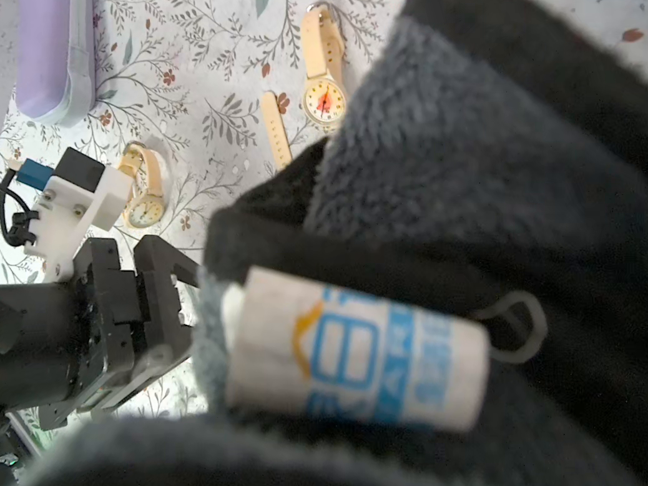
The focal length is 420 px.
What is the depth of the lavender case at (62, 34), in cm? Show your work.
True size ≈ 7.3 cm
Edge pixels: (18, 33), (93, 35)
Size in pixels = √((93 − 18)² + (35 − 33)²) = 75 px
Depth = focal length × true size / size in pixels = 420 × 7.3 / 75 = 40.9 cm
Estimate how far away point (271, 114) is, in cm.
32.3
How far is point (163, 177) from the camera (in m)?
0.38
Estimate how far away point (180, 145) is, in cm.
37.1
